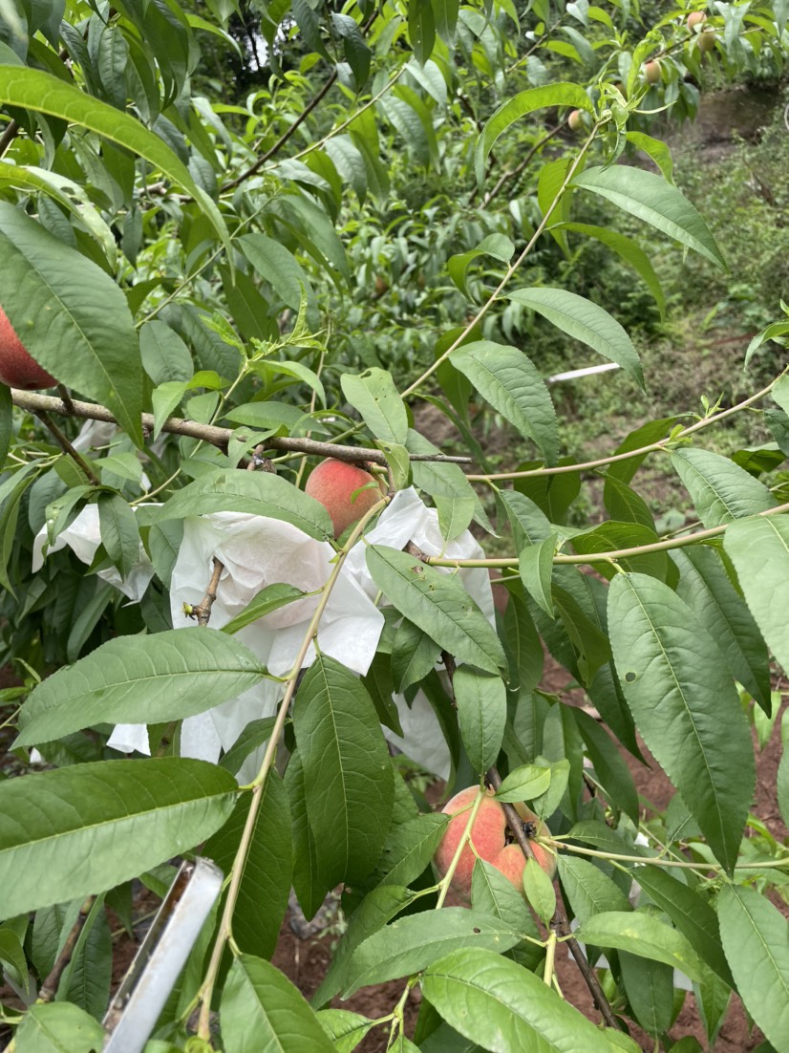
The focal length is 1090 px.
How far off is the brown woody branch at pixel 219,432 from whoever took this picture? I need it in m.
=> I'd estimate 0.763 m.
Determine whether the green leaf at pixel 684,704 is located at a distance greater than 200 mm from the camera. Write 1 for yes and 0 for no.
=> 1
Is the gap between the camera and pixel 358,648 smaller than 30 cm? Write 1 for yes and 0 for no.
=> 0
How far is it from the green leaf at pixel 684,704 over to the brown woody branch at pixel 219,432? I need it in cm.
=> approx 38.5 cm
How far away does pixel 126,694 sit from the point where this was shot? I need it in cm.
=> Around 51.5 cm.
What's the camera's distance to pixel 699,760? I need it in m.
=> 0.519 m from the camera.
